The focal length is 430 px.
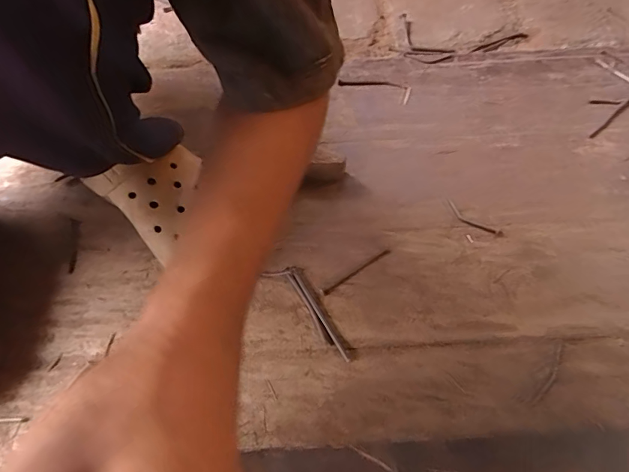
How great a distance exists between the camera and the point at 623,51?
0.590 meters

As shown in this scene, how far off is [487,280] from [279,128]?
0.325m

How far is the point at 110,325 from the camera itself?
450 millimetres

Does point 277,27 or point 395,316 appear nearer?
point 277,27

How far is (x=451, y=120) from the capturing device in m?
0.550

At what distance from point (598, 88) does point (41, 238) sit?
0.724 m

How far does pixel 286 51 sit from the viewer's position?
0.229 metres

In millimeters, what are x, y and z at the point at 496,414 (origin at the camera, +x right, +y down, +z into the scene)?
(174, 170, 406)

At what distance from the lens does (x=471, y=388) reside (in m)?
0.415

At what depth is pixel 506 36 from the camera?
0.621 metres

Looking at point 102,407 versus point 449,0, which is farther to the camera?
point 449,0

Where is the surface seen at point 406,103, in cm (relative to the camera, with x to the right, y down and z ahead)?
(12.4, -17.7, 57.0)

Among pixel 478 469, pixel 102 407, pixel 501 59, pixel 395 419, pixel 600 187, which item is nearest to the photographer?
pixel 102 407

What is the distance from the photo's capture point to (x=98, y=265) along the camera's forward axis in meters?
0.483

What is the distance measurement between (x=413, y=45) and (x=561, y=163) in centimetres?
26.4

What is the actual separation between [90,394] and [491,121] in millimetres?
560

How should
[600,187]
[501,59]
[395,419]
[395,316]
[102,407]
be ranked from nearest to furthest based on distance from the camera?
[102,407] → [395,419] → [395,316] → [600,187] → [501,59]

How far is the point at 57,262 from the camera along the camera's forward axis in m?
0.484

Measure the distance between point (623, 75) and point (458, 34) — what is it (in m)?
0.227

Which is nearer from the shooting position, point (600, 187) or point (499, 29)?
point (600, 187)

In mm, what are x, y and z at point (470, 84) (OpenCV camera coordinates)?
(215, -208, 582)

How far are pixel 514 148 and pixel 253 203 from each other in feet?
1.471

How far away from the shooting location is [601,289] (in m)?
0.456
